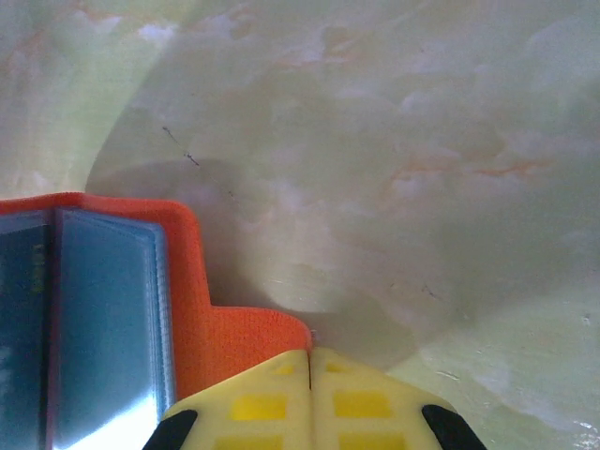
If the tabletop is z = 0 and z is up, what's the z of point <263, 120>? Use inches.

Its height is 0.0 in.

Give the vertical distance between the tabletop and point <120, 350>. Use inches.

It's 0.9 in up.

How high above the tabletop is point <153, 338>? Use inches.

Its height is 0.9 in.

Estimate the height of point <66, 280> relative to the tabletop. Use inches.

It's 0.7 in up.

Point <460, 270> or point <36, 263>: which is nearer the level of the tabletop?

It's point <460, 270>.

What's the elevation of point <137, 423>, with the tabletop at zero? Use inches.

Its height is 0.9 in.

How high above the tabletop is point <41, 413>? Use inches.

Its height is 0.9 in.

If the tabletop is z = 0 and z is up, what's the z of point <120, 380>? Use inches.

Its height is 0.9 in.

